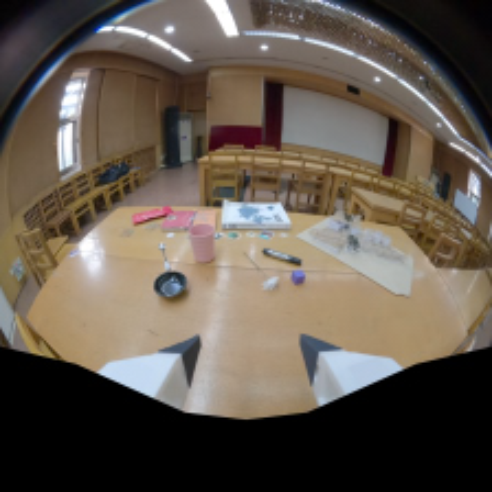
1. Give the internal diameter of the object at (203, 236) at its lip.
roughly 2.7 inches
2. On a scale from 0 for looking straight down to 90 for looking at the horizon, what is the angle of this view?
roughly 55°
